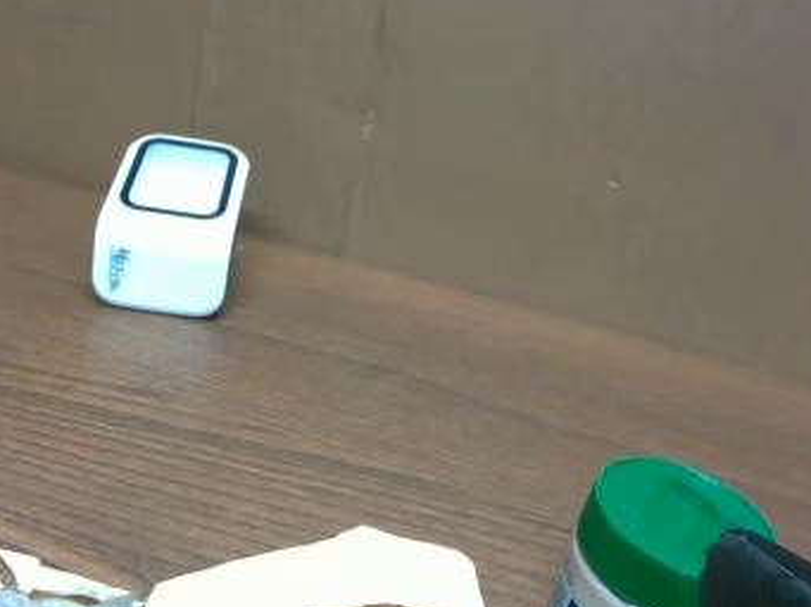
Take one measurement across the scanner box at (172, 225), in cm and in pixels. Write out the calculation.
True size ≈ 9.0 cm
Opposite edges: (99, 214), (236, 235)
Size in the image = sqrt((236 - 99)^2 + (235 - 214)^2) = 139 px
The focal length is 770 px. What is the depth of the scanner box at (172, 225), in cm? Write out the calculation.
Distance from the camera = focal length * true size / size in the image = 770 * 9.0 / 139 = 49.9 cm
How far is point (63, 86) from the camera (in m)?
0.688
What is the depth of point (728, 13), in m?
0.507
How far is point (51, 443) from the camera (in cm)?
38.5
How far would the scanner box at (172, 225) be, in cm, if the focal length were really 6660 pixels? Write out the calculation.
Distance from the camera = focal length * true size / size in the image = 6660 * 9.0 / 139 = 431.2 cm
